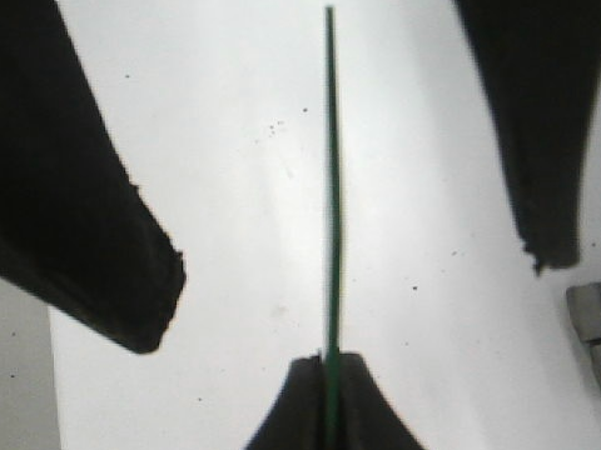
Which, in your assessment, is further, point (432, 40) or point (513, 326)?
point (432, 40)

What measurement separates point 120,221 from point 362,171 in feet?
0.507

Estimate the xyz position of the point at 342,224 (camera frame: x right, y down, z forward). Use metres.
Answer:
(0.017, 0.000, 0.250)

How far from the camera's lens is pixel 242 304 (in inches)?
10.01

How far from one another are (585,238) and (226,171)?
0.484 ft

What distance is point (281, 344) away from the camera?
0.245 metres

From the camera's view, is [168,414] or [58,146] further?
[168,414]

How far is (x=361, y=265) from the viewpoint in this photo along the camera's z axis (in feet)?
0.798

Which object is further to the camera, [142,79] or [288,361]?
[142,79]

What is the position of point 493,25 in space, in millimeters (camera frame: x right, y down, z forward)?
(20, -20, 63)

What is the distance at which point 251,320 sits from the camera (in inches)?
9.88

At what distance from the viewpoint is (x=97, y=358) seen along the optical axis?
0.268 metres

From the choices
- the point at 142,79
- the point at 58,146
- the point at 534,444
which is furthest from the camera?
the point at 142,79

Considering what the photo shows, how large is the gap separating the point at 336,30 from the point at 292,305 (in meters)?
0.123

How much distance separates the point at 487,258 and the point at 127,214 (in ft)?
0.508

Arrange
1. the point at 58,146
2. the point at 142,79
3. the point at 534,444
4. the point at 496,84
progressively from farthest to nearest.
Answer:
the point at 142,79
the point at 534,444
the point at 58,146
the point at 496,84

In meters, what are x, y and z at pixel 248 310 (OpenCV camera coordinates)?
(-0.021, 0.035, 0.253)

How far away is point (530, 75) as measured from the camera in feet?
0.226

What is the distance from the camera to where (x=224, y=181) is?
271 mm

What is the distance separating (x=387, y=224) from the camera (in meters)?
0.244

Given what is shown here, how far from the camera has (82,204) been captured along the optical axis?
0.341 feet

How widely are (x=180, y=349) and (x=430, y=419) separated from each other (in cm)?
10.4

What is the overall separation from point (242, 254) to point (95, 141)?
15.5 cm
